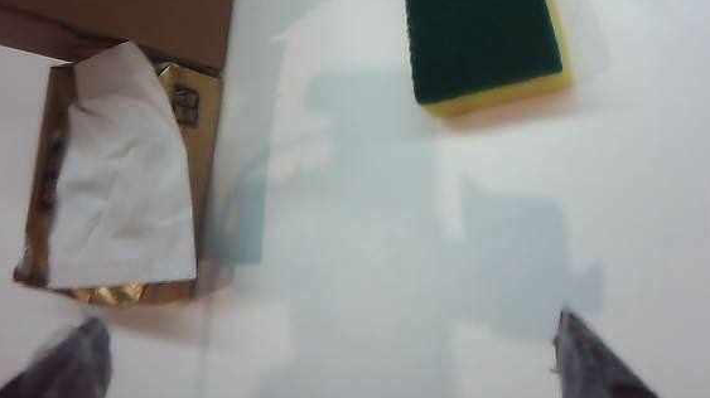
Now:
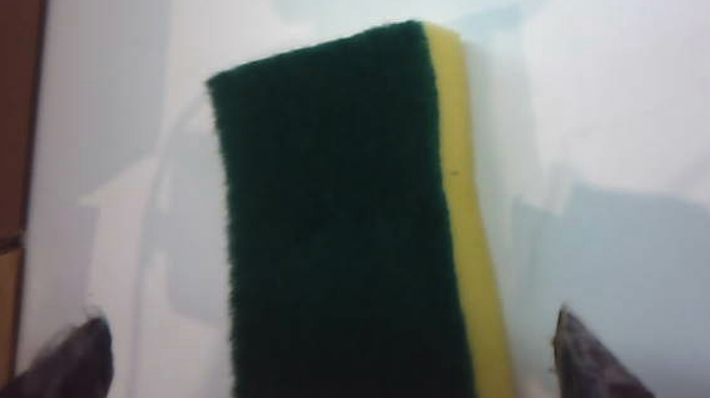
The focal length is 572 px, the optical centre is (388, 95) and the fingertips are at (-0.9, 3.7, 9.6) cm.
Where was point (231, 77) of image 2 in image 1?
out of view
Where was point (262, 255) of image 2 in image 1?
[428, 8]
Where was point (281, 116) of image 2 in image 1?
out of view
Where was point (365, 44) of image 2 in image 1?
out of view
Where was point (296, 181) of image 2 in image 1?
out of view
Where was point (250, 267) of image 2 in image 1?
[421, 15]
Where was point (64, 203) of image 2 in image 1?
[257, 45]
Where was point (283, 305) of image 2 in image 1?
[443, 31]
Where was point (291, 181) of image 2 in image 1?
out of view
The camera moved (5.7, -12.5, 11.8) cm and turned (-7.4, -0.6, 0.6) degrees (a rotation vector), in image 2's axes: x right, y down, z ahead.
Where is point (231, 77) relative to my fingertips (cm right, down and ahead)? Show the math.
Match in image 1: out of view, so can't triangulate
Depth ≈ 16.7 cm
Right of the camera = (x - centre x) · depth / focal length = (231 - 388) · 16.7 / 572 = -4.6 cm
Down from the camera = (y - centre y) · depth / focal length = (77 - 95) · 16.7 / 572 = -0.5 cm
From the fingertips = (right, down, depth) - fingertips = (-4.6, -0.5, 16.7) - (-0.9, 3.7, 9.6) = (-3.7, -4.2, 7.1) cm
Between the fingers? no
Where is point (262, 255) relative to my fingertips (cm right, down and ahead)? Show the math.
Match in image 1: (428, 8)
Lens distortion: small
Without the rotation = (428, 8) rotated by (7.4, 0.6, -0.6) degrees = (434, -70)
Parallax in y = -70 - 255 = -325 px
Pixels from centre = -70 - 95 = -165 px
Depth = (focal length · move down - pixels from centre · move ahead) / parallax = (572 · (-12.5) - (-165) · 11.8) / (-325) = (-7150 - (-1947)) / (-325) = -5203 / (-325) = 16.0 cm
Right of the camera = (x - centre x) · depth / focal length = (262 - 388) · 16.0 / 572 = -3.5 cm
Down from the camera = (y - centre y) · depth / focal length = (255 - 95) · 16.0 / 572 = 4.5 cm
From the fingertips = (right, down, depth) - fingertips = (-3.5, 4.5, 16.0) - (-0.9, 3.7, 9.6) = (-2.6, 0.8, 6.4) cm
Between the fingers? no
